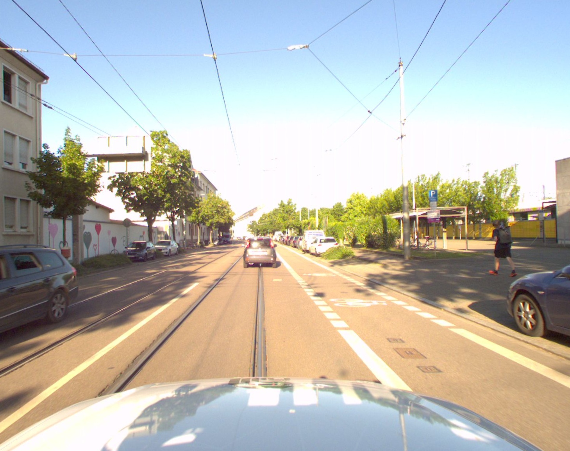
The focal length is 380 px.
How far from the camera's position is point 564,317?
210 inches

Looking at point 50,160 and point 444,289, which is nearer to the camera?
point 444,289

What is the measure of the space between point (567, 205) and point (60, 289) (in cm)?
3595

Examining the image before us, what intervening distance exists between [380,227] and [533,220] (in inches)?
974

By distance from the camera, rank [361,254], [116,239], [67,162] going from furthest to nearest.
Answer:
1. [116,239]
2. [361,254]
3. [67,162]

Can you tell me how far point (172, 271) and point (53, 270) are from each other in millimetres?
10545

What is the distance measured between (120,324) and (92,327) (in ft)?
1.54

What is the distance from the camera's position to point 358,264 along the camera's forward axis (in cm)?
1991

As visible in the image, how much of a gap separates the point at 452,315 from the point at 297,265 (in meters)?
12.4

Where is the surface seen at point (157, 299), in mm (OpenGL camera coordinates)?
(-3239, -1834, -9251)

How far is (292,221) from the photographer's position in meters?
65.6

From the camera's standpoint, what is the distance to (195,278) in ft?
45.6

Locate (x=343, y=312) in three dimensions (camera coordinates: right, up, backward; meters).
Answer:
(1.13, -1.71, -7.59)

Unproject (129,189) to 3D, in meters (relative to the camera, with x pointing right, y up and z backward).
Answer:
(-11.85, 2.67, -27.70)

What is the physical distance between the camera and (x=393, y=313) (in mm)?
7645

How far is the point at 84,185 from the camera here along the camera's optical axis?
1728 cm

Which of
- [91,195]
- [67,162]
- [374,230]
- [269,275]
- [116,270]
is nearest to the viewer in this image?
[269,275]

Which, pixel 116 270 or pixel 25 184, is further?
pixel 116 270

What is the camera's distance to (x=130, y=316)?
23.8 feet

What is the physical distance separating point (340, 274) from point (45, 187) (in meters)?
14.3

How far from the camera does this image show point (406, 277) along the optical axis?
13.4 m

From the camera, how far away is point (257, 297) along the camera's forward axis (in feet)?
30.2

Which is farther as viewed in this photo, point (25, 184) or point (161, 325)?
point (25, 184)
